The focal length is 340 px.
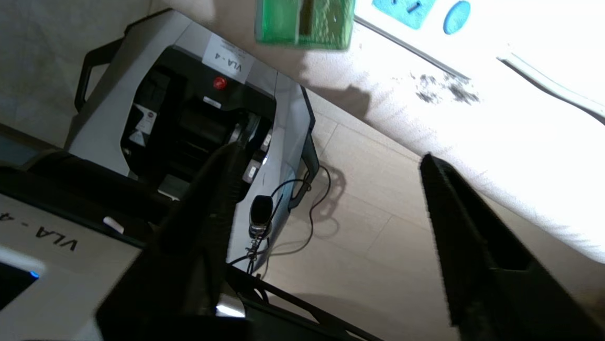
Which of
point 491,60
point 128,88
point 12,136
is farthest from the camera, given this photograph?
point 12,136

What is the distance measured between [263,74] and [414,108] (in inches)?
19.82

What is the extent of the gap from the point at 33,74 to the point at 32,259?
1059 millimetres

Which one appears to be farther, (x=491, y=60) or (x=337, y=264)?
(x=337, y=264)

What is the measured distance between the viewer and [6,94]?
1.061m

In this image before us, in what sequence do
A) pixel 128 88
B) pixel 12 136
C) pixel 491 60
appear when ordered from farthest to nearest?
1. pixel 12 136
2. pixel 128 88
3. pixel 491 60

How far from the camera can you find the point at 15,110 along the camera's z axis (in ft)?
3.552

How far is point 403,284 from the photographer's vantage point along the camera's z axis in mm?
1224

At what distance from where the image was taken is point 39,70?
1027mm

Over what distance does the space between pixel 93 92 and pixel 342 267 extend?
0.910 metres

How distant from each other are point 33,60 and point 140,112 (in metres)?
0.472

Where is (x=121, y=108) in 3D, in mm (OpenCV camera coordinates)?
(-418, -142, 790)

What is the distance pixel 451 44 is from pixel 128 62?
0.727m

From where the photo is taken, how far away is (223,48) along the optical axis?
0.698 metres

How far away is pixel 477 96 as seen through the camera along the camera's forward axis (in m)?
0.234

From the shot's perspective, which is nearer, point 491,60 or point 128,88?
point 491,60

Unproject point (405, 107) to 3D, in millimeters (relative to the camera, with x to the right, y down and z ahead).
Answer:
(76, -46, 251)

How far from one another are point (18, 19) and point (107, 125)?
0.498m

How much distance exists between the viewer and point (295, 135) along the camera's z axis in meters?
0.756

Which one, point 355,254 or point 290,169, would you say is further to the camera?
point 355,254

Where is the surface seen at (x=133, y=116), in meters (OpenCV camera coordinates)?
(-0.408, -0.131, 0.826)

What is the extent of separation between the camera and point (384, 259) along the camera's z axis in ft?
3.853

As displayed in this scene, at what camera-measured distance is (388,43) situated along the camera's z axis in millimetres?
223
